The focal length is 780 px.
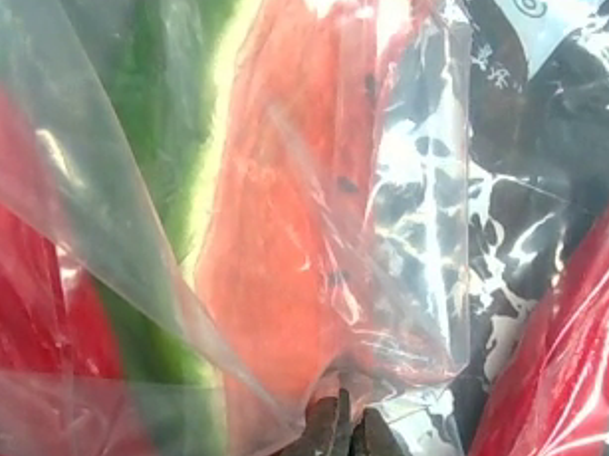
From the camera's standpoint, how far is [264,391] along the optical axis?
14.9 cm

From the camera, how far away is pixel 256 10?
6.40 inches

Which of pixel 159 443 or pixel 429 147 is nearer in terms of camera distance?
pixel 159 443

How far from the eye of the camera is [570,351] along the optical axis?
0.602ft

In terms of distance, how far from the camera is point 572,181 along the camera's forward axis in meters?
0.199

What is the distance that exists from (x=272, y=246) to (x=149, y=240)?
2.4cm

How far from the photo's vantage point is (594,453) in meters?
0.183

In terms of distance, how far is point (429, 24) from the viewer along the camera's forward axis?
0.604 ft

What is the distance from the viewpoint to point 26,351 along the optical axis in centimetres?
14.0

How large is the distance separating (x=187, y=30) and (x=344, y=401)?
0.078 m

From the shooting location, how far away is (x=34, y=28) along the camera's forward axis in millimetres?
151

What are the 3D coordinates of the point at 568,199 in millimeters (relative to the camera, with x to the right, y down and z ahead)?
(68, -7, 198)

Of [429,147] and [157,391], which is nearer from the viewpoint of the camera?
[157,391]

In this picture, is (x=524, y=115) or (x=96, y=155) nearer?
(x=96, y=155)

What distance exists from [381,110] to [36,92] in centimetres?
7.1

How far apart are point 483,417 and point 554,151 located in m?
0.070

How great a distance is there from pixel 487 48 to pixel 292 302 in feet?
0.274

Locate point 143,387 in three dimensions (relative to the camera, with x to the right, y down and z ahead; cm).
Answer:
(-3.0, 3.0, 14.5)

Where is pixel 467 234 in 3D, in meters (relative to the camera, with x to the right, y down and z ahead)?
(0.039, 0.002, 0.185)

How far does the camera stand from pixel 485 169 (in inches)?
7.45

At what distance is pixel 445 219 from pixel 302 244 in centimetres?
4.0
